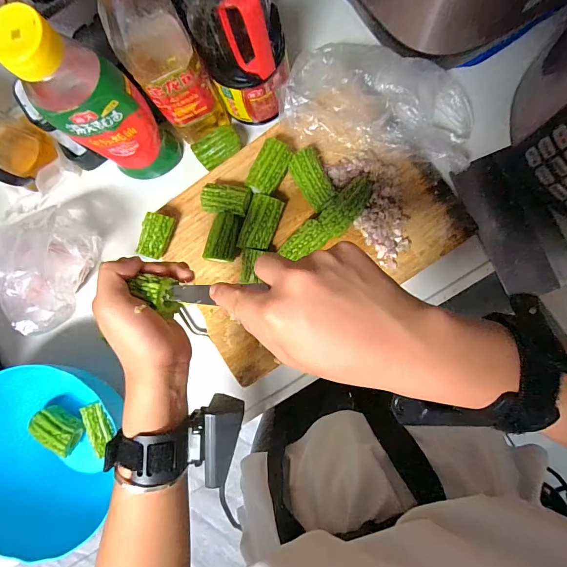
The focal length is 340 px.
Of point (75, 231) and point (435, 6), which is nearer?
point (435, 6)

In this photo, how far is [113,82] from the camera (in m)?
0.353

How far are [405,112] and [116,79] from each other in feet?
1.052

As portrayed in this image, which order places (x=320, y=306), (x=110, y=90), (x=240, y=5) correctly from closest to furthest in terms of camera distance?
(x=320, y=306) < (x=240, y=5) < (x=110, y=90)

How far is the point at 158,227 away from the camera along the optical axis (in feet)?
1.492

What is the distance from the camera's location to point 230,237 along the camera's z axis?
1.463 feet

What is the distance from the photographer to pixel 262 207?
0.434 metres

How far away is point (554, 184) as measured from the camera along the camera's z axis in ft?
1.233

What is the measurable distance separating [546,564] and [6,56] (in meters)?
0.524

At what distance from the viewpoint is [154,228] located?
45.3 centimetres

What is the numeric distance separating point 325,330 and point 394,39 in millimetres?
424

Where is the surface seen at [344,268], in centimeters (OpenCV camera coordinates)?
(3.3, -0.8, 18.6)

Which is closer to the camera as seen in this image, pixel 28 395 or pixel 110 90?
pixel 110 90

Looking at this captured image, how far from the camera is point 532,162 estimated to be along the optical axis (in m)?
0.387

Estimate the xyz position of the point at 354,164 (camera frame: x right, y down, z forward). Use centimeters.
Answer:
(9.3, -15.4, 44.6)

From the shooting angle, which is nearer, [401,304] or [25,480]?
[401,304]

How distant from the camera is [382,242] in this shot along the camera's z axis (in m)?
0.440

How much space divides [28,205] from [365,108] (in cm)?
51.3

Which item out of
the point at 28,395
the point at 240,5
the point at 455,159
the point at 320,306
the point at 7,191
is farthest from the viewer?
the point at 7,191

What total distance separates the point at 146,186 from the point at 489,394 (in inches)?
24.58

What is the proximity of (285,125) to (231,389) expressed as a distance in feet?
1.235

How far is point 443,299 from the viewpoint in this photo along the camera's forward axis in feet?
1.470

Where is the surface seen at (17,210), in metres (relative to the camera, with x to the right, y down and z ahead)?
(-0.400, -0.110, 0.518)
